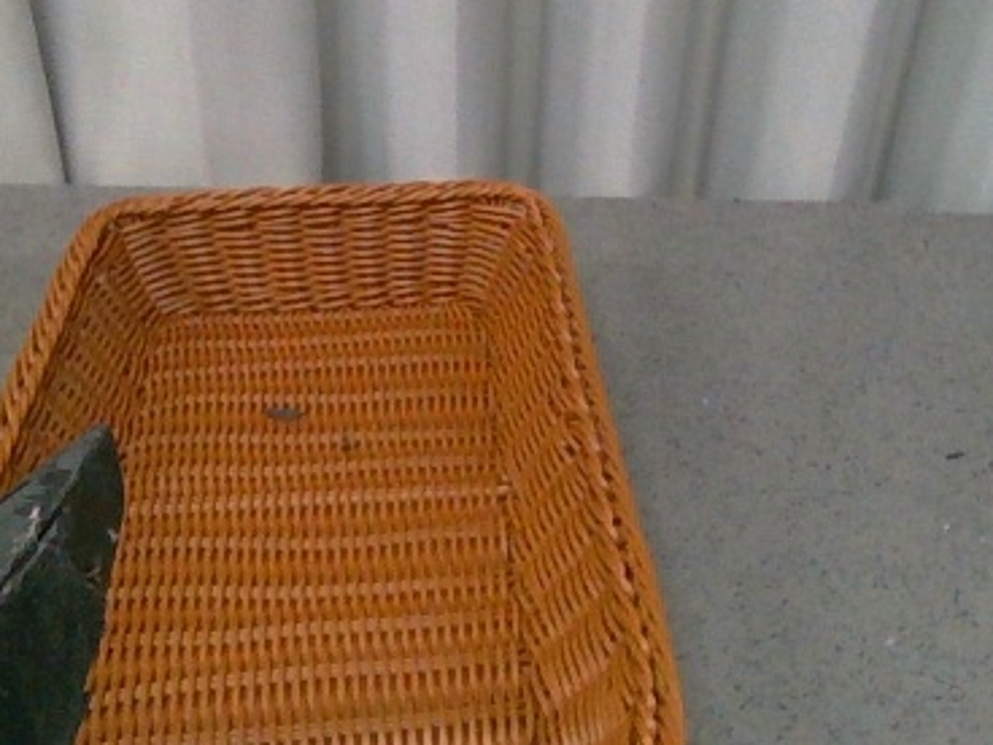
the basket @ (384, 611) left/right of gripper:
Left
forward distance from the jaw tips along the tool axis to the basket @ (384, 611):
206 millimeters
Up/down (gripper camera) from the gripper's centerline to the basket @ (384, 611):
Down
